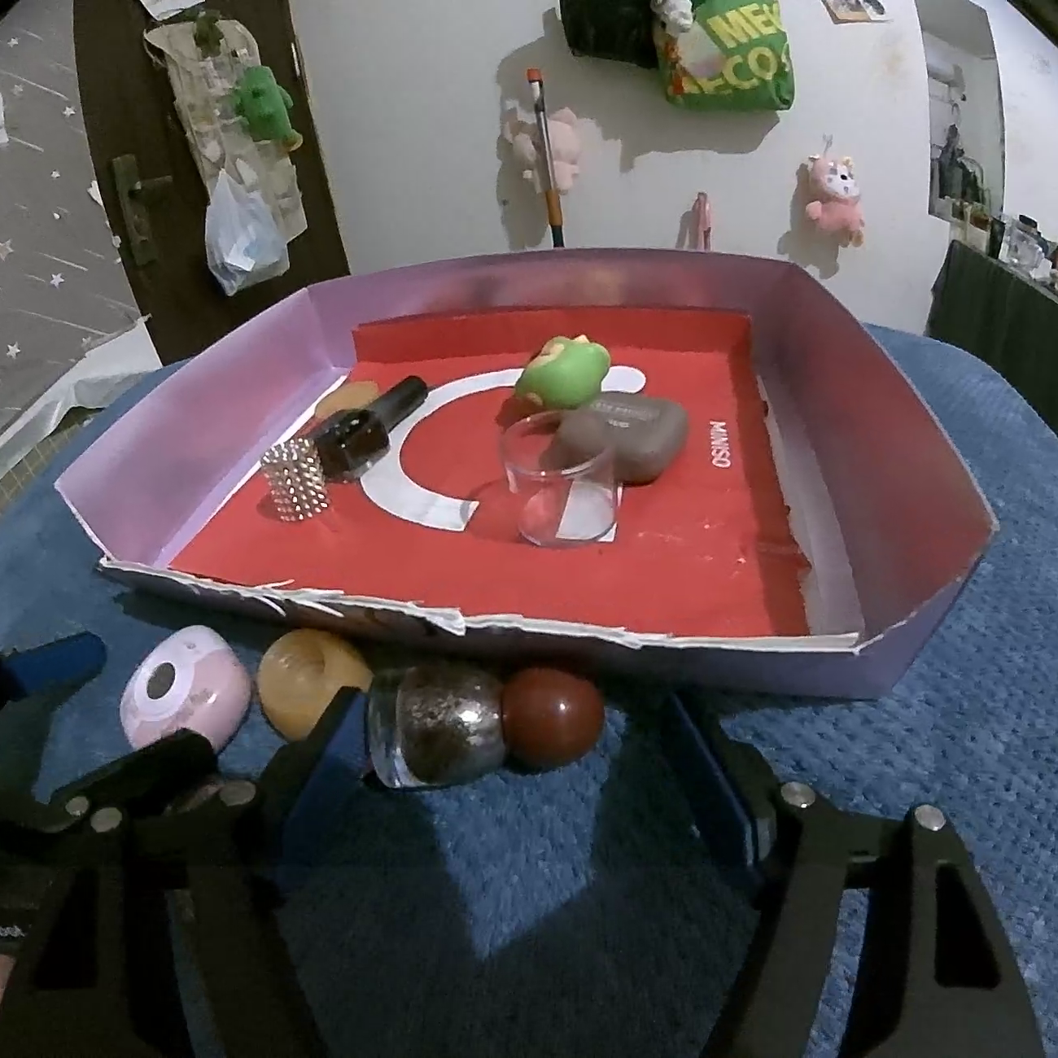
**In the wrist camera image, does the brown case at pixel (628, 441) need to be moved right or left to be at the pink rounded case at pixel (183, 702)?**
left

**To bring the shallow box at pixel (919, 456) to the dark bottle at pixel (367, 430), is the motion to the right or to the left in the image?**
left

**Relative to the glittery bottle at pixel (430, 724), tell me if the pink rounded case at pixel (183, 702) is right or left in the image.**
left

**If the dark red ball stays put, which way does the shallow box at pixel (919, 456) go to reach it, right or left?**
left

**Toward the shallow box at pixel (919, 456), does the glittery bottle at pixel (430, 724) need to move up or down in the image?**
up

**The dark bottle at pixel (367, 430) is fixed in place. Closer to the camera or farther from it: which way does the pink rounded case at pixel (183, 702) have to go to reach it?**
farther

**So to get the dark bottle at pixel (367, 430) to the dark red ball, are we moving it closer to the camera or farther from the camera?**
closer

**When the shallow box at pixel (919, 456) is the comparison point, does the dark bottle at pixel (367, 430) sit closer to the camera or farther from it?**
farther

